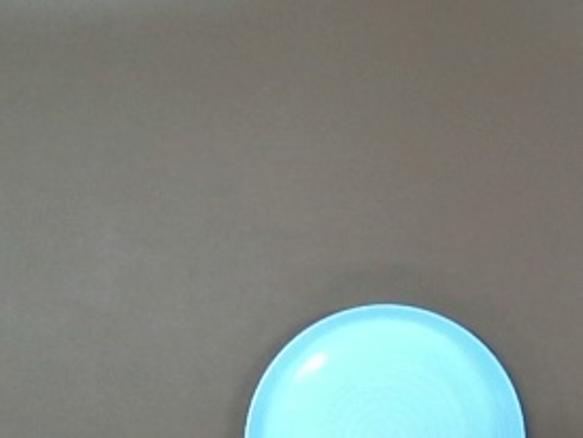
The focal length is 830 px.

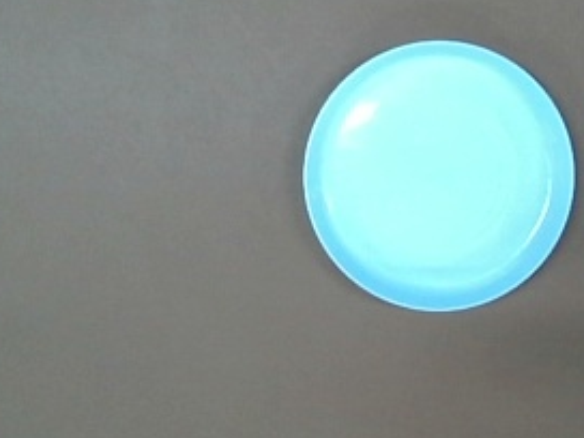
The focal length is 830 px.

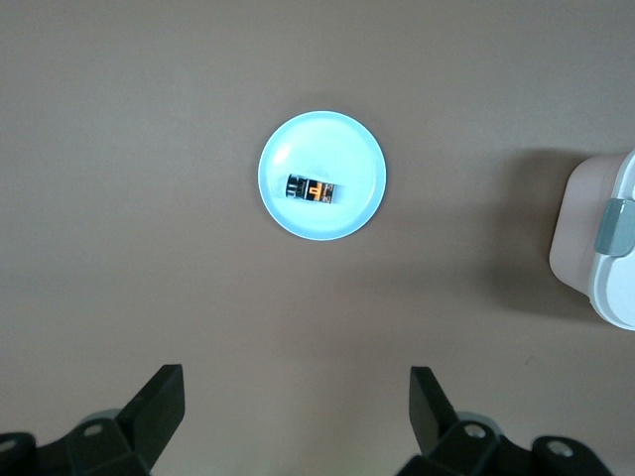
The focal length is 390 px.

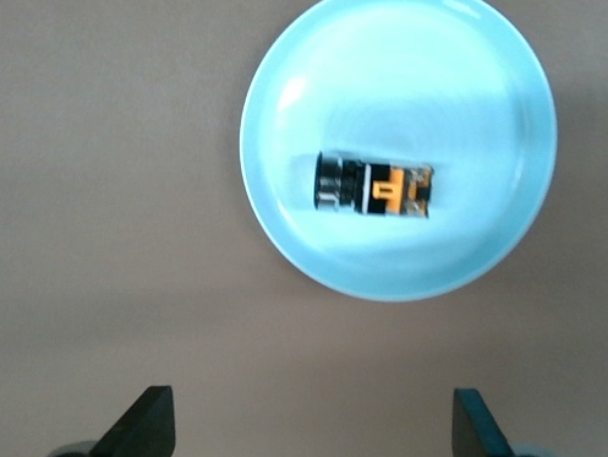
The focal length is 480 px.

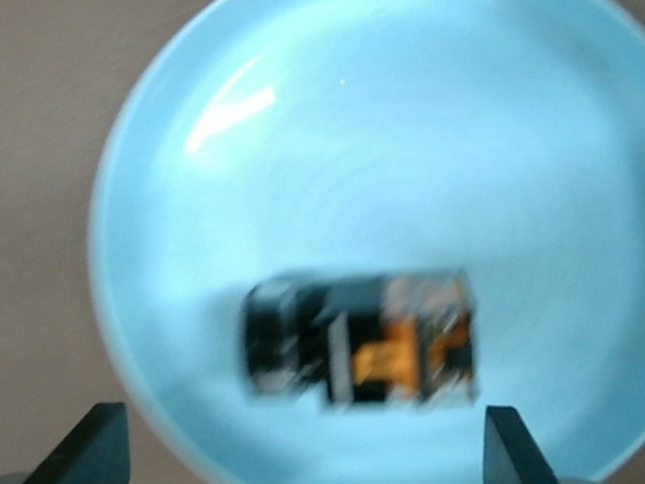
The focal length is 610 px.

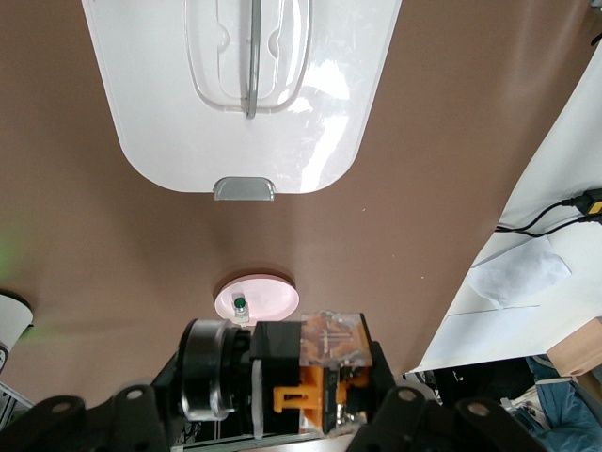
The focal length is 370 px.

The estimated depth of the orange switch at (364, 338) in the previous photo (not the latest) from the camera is seventeen centimetres.
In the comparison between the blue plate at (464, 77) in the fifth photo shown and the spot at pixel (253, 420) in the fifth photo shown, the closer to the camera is the blue plate at (464, 77) in the fifth photo shown.
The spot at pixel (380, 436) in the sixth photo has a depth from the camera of nine centimetres.
